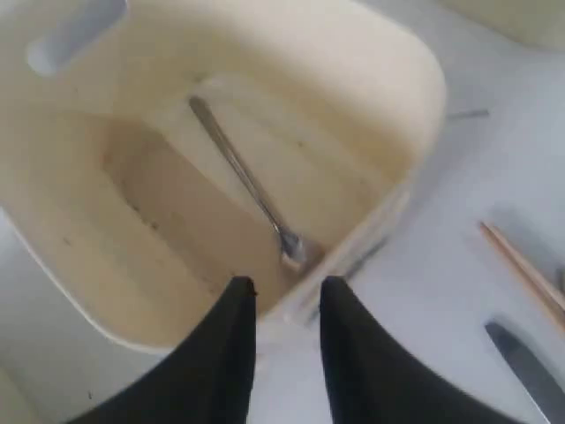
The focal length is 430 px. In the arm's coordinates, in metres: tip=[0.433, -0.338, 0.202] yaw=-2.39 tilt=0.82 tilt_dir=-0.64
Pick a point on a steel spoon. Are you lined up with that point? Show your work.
Steel spoon: pixel (247, 181)
Going straight down, the gripper lands at: (335, 361)
Error right in the picture ≈ -0.063 m
Error up in the picture ≈ 0.135 m
Picture right, in the arm's axes = (cos(yaw), sin(yaw)) = (cos(-2.39), sin(-2.39)) = (-0.731, -0.683)
Picture up, in the arm's axes = (-sin(yaw), cos(yaw)) = (0.683, -0.731)
Move = error right × picture right + error up × picture up = -0.063 × (-0.731, -0.683) + 0.135 × (0.683, -0.731) = (0.138, -0.056) m
Target = tip + move = (0.433, -0.338) + (0.138, -0.056) = (0.571, -0.394) m
Distance to move = √(0.138² + (-0.056)²) = 0.149 m
Lined up (within 0.02 m)? 0.149 ≥ 0.02, so no
